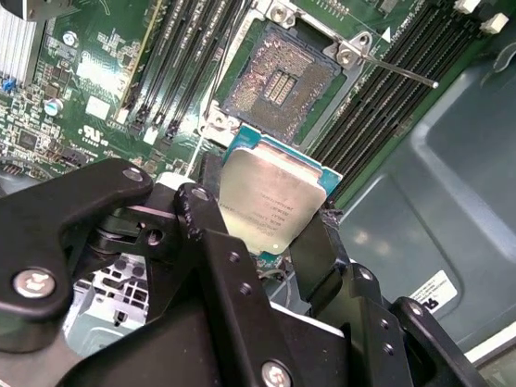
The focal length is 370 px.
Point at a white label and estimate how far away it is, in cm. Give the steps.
Position in the image: (438, 291)
Opposite edges: (425, 282), (444, 304)
Size in pixels = √((444 - 425)² + (304 - 282)²) = 29 px
Real size ≈ 1.4 cm
Distance from the camera = focal length · real size / size in pixels = 370 · 1.4 / 29 = 17.9 cm
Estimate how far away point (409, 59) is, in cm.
21.3
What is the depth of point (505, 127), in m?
0.18
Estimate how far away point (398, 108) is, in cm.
23.2
